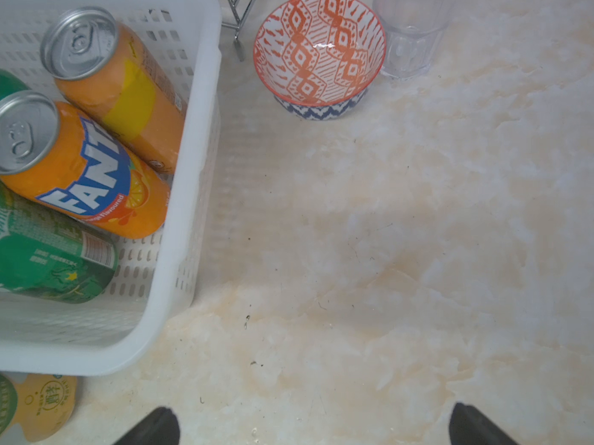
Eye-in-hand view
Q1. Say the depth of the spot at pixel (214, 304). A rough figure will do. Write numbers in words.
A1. ten inches

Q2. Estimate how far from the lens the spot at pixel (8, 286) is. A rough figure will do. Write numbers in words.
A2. eight inches

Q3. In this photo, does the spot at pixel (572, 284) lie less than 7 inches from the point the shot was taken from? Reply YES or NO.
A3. NO

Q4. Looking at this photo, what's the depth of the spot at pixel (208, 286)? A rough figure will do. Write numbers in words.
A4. ten inches

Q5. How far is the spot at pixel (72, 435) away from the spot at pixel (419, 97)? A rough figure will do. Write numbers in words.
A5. seventeen inches

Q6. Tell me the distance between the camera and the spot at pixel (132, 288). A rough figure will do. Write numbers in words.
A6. eleven inches

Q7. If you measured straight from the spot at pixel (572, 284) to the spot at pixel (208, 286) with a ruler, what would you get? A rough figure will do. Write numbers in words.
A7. twelve inches

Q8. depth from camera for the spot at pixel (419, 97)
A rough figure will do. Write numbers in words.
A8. twelve inches

